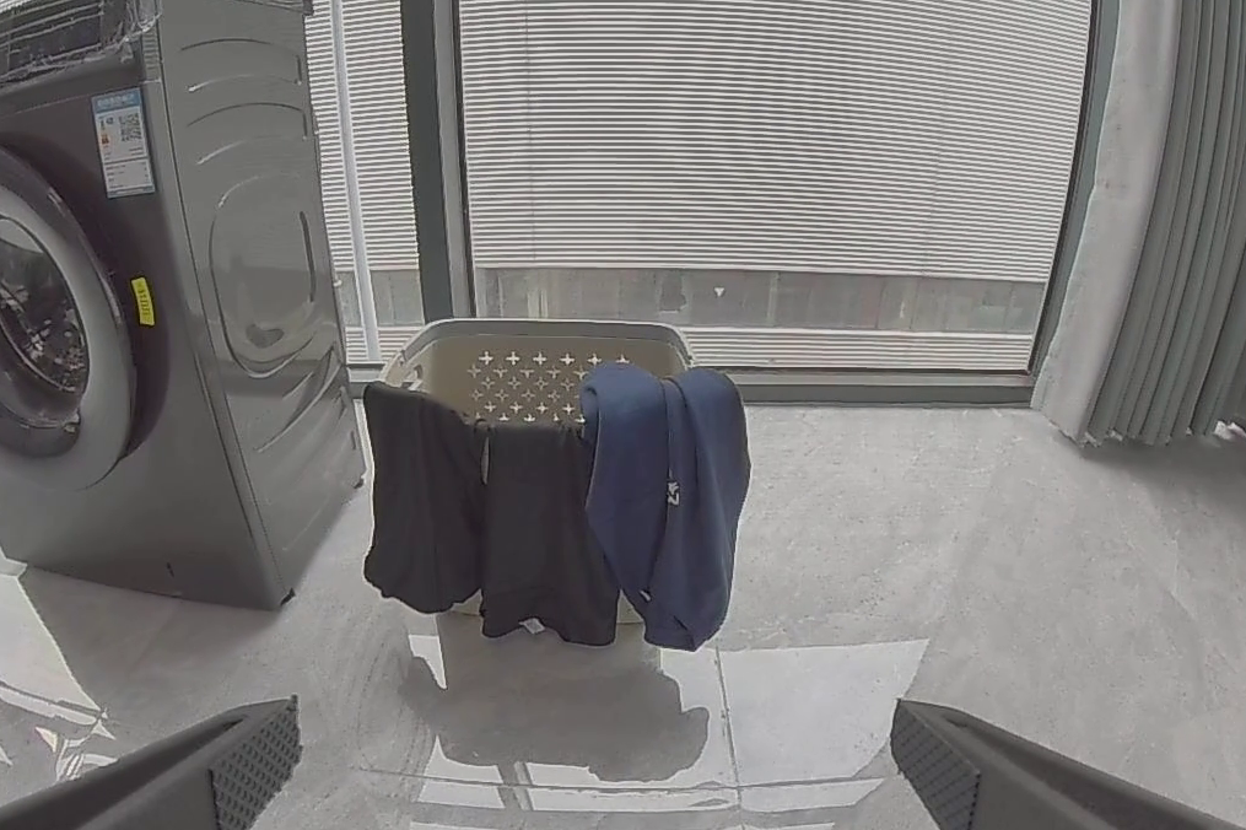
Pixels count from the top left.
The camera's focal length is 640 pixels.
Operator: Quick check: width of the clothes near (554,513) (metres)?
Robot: 0.123 metres
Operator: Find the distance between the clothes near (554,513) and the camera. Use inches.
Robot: 27.8 inches
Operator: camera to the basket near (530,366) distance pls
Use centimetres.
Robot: 93.8 centimetres
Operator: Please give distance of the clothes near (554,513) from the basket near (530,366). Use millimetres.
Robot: 292 millimetres
